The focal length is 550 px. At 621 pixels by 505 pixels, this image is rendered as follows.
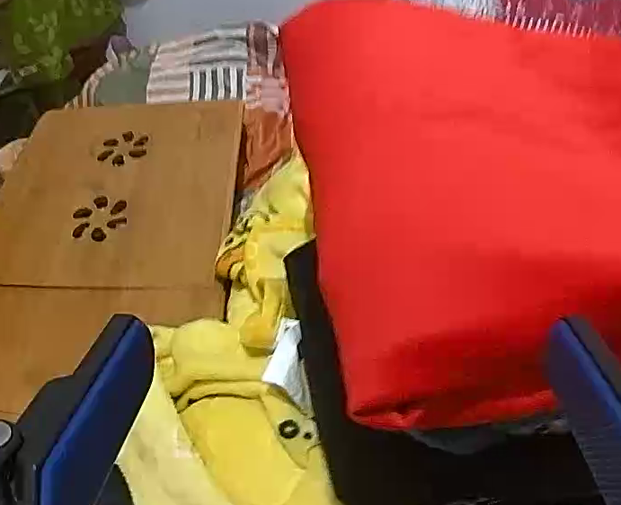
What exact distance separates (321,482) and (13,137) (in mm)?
1418

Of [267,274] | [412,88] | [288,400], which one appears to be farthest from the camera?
[267,274]

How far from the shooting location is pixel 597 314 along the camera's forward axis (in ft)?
0.441

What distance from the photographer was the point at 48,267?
553 millimetres

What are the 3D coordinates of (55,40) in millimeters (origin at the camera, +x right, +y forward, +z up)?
(-610, 1124, 474)

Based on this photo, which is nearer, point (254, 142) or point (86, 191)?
point (86, 191)

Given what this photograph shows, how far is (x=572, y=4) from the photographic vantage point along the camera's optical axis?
0.566m

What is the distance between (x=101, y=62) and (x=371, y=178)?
4.434 feet

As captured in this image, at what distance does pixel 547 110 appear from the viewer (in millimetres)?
204

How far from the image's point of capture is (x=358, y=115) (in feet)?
0.587

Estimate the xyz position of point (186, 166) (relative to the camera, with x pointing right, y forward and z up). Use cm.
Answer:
(-15.1, 65.2, 10.2)

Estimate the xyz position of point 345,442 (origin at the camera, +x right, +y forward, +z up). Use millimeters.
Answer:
(18, 295, -107)

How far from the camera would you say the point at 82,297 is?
1.729 ft

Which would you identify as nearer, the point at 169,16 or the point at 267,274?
the point at 267,274

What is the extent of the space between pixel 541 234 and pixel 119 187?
0.576m

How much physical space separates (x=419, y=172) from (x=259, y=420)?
0.249 meters

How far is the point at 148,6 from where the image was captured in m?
1.449

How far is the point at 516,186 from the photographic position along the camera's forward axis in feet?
0.510

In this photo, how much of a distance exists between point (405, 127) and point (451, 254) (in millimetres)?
53

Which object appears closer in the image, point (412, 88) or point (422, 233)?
point (422, 233)

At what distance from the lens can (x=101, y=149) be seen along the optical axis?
0.690 m

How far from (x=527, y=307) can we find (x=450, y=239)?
0.027 m

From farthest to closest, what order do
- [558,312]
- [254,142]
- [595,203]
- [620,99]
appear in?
[254,142], [620,99], [595,203], [558,312]
